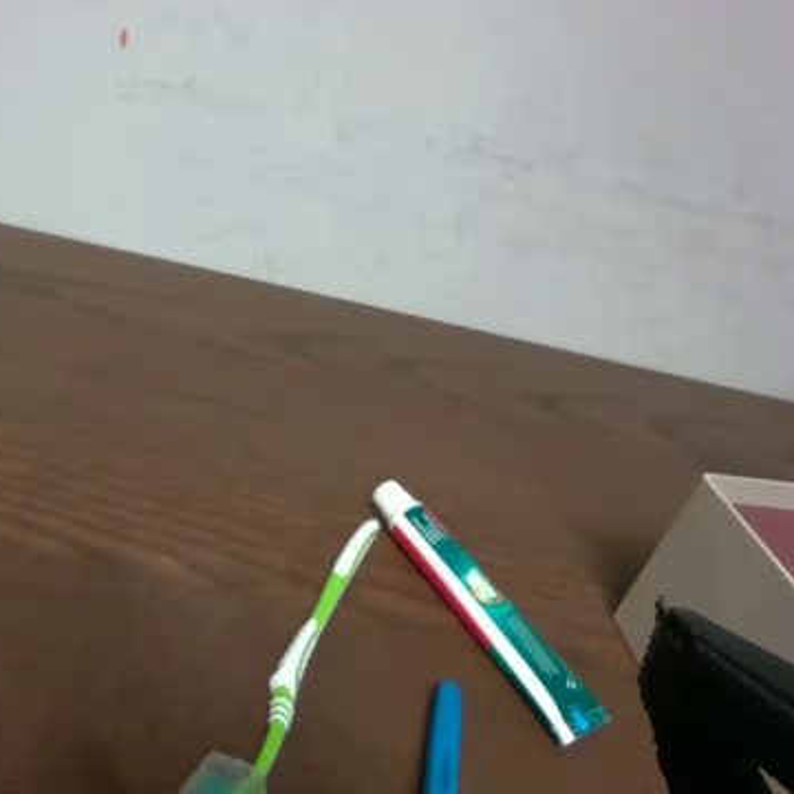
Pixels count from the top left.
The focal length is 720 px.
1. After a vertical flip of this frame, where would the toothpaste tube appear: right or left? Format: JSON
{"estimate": "right"}
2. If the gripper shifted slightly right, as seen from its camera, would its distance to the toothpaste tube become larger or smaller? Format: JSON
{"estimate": "smaller"}
